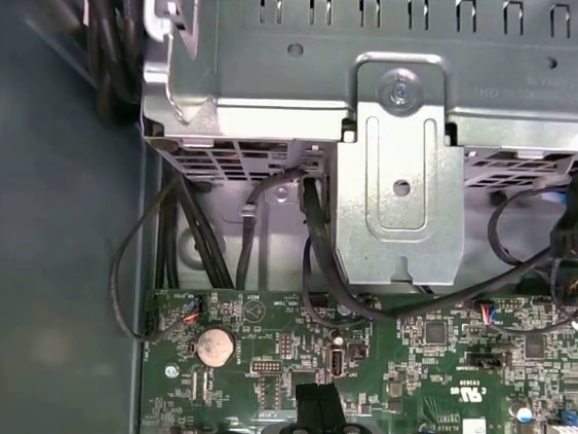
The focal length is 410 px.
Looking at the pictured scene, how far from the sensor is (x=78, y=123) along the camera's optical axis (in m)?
0.16

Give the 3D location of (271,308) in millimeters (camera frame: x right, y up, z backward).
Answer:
(-10, -51, -226)

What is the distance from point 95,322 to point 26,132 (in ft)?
0.28

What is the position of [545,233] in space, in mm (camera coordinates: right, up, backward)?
(158, -10, -248)

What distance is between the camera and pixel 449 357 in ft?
0.74

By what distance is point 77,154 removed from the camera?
0.15 m

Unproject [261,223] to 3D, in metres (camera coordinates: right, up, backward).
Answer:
(-0.017, -0.004, -0.245)

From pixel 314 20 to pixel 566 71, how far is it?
9.9 cm

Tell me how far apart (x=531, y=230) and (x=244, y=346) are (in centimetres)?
18.7

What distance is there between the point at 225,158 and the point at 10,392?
0.12 meters

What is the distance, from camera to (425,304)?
0.22 m

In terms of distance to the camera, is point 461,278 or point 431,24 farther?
point 461,278

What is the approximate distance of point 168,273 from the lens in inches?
9.39

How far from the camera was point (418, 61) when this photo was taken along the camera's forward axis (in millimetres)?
157

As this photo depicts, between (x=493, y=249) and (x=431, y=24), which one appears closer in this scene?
(x=431, y=24)

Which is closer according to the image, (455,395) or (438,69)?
(438,69)

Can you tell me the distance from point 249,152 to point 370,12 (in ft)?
0.24

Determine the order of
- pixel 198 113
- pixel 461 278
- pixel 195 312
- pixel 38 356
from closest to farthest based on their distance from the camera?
pixel 38 356 < pixel 198 113 < pixel 195 312 < pixel 461 278

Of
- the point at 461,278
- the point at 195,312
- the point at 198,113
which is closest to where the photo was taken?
the point at 198,113

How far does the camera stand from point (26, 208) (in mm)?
124

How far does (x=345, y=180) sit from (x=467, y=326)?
13.4 cm

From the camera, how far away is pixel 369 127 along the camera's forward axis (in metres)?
0.15

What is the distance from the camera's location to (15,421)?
0.12m
